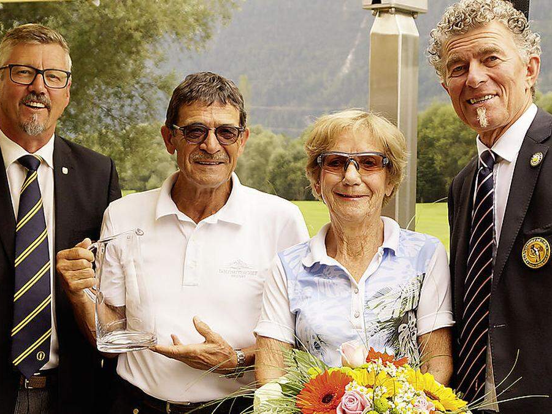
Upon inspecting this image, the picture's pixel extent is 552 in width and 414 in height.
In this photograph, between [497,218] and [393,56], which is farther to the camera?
[393,56]

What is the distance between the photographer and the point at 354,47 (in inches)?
275

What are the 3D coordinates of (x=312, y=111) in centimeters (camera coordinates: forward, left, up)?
(700, -32, 84)

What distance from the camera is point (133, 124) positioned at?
25.5ft

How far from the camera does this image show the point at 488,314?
87.5 inches

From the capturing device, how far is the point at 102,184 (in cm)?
300

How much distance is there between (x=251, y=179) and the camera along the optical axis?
23.6ft

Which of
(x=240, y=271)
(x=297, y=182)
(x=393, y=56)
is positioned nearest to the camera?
(x=240, y=271)

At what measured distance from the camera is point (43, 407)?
280 centimetres

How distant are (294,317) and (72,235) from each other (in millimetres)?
956

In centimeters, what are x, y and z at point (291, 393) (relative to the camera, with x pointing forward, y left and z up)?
(198, -4, -47)

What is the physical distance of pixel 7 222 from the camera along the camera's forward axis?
2.75m

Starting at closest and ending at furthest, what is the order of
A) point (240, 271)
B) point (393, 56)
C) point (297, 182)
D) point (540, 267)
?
1. point (540, 267)
2. point (240, 271)
3. point (393, 56)
4. point (297, 182)

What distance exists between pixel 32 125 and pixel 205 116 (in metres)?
0.67

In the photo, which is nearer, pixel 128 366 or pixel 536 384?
pixel 536 384

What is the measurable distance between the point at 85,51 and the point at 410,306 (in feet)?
20.4

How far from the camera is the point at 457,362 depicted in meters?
2.34

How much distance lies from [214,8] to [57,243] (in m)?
5.34

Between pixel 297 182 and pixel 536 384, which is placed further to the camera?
pixel 297 182

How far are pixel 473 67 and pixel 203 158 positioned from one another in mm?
892

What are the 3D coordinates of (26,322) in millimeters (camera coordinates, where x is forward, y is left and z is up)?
(2736, 864, -399)

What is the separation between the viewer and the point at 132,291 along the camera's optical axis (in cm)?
243

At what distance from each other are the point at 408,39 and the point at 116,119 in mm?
4545
